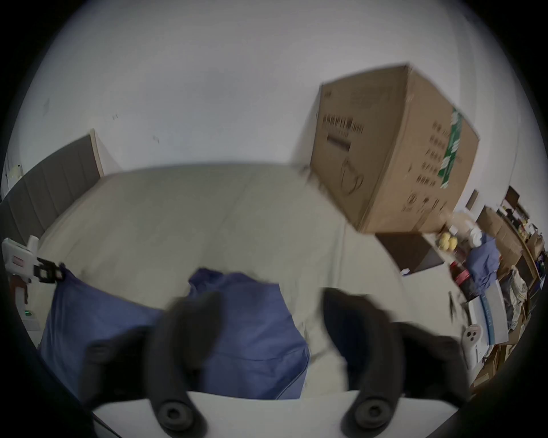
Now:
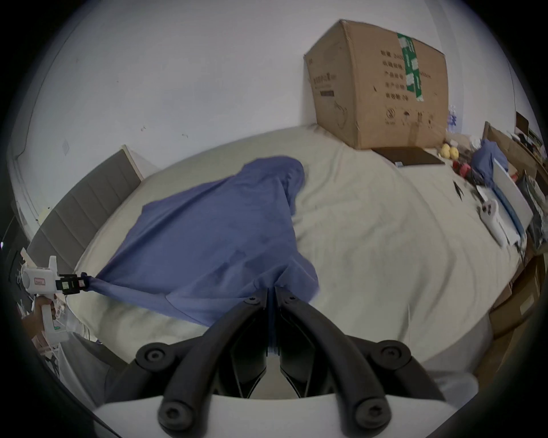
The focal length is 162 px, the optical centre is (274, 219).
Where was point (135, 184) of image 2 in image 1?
[93, 180]
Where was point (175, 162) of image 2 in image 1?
[139, 167]
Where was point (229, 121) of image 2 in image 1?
[209, 136]
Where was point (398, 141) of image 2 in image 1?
[405, 227]
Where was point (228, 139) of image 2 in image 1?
[203, 158]
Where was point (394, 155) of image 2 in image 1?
[399, 250]
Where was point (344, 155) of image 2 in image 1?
[345, 244]
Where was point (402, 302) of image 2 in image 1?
out of view
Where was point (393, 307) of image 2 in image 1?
out of view
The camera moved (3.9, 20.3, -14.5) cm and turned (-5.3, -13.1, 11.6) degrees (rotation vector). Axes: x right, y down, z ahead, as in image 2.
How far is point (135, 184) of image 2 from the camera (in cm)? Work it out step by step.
In image 1: (93, 180)
Lens distortion: too large to triangulate
Depth by eye ≈ 103.1 cm
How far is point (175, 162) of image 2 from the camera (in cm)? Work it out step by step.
In image 1: (139, 167)
Lens distortion: too large to triangulate
Depth by eye ≈ 110.0 cm
